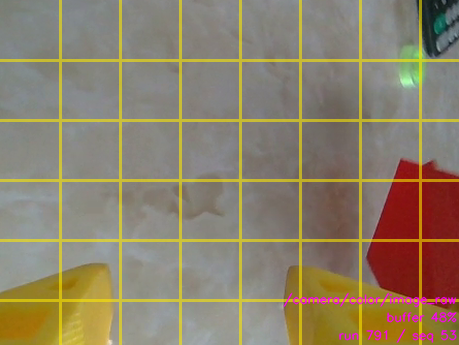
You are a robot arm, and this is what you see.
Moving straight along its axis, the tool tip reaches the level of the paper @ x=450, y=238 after 6.8 in.
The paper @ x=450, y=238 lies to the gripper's right.
